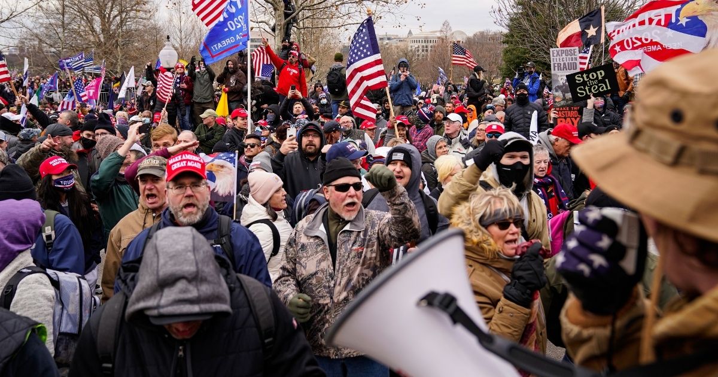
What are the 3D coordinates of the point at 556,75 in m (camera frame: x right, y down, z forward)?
(3.69, -2.12, 11.61)

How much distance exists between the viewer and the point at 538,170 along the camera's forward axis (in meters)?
6.41

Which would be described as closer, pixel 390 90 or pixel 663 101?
pixel 663 101

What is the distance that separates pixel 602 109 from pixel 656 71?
1325cm

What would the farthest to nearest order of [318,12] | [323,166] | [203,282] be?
1. [318,12]
2. [323,166]
3. [203,282]

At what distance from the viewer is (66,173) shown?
5.89 meters

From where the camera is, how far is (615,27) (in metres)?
8.41

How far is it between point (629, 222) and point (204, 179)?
9.92 feet

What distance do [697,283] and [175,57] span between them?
19.7m

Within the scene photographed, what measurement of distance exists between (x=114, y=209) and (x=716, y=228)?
5.82 m

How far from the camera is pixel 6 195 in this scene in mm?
4688

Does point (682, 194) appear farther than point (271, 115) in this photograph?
No

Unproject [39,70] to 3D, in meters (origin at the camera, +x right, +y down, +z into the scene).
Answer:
(-33.67, -12.38, 65.31)

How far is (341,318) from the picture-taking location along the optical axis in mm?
1386

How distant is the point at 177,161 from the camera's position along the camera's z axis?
13.0 feet

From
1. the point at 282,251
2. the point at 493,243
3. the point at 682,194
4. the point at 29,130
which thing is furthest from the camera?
the point at 29,130

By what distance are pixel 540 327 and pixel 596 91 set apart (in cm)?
626

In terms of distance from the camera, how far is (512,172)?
433cm

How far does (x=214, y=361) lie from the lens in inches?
99.1

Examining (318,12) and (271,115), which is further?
(318,12)

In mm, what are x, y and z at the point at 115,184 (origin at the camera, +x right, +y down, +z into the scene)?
(-2381, -38, 6074)

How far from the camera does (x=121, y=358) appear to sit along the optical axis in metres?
2.51

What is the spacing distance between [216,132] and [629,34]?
7609mm
